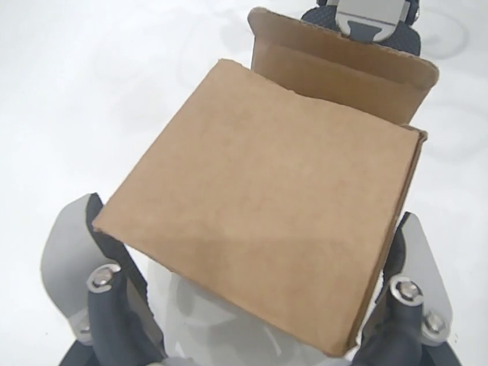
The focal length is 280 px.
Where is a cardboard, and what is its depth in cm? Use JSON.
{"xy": [270, 194], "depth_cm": 8.9}
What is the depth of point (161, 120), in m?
0.205
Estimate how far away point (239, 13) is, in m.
0.253
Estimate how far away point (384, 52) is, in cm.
9.5
